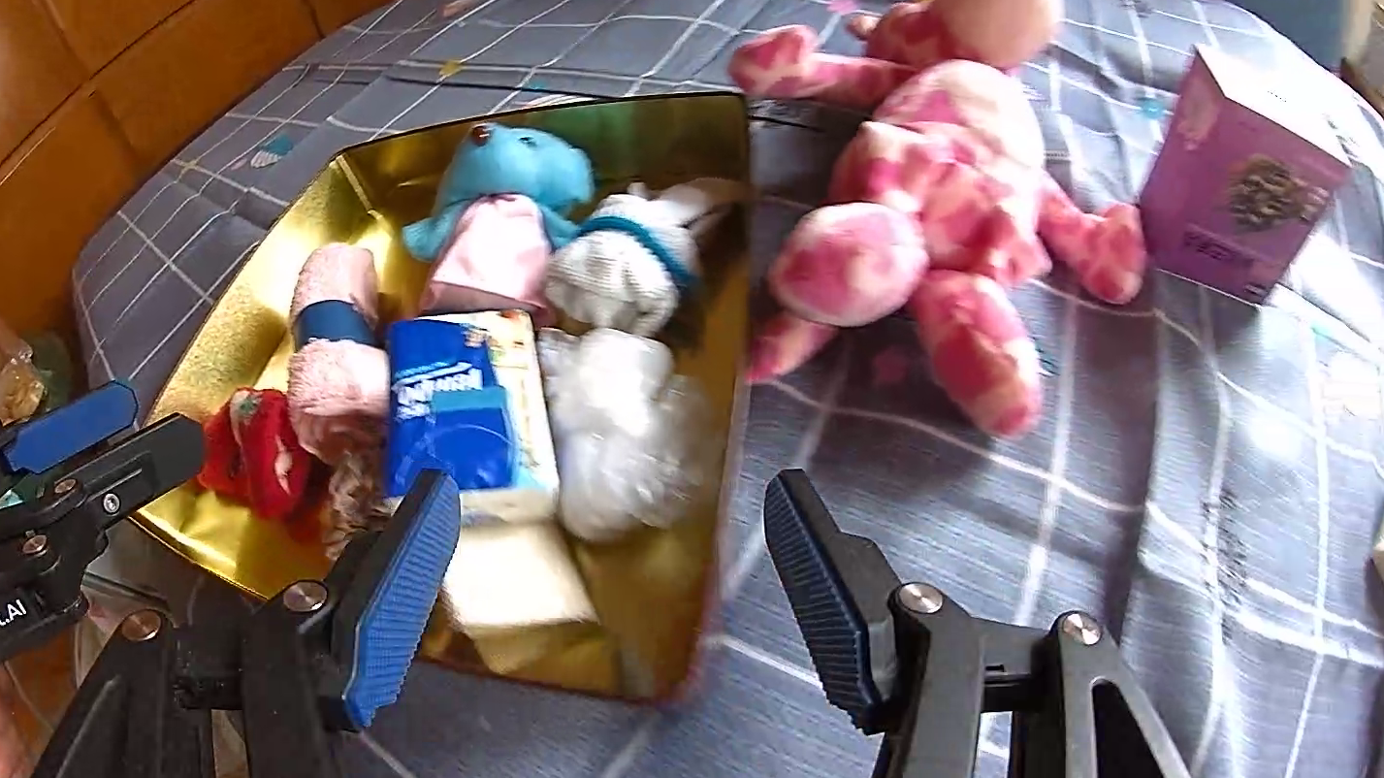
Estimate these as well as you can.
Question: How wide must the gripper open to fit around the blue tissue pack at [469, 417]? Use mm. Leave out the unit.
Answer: 52

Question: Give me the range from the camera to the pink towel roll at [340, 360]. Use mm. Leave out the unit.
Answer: 241

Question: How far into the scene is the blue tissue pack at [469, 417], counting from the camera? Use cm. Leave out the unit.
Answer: 18.3

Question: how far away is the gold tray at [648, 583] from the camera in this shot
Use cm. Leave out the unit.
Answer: 18.4

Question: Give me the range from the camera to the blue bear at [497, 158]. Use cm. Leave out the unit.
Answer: 26.3

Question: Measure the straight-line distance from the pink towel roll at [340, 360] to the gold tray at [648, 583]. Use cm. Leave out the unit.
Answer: 15.8

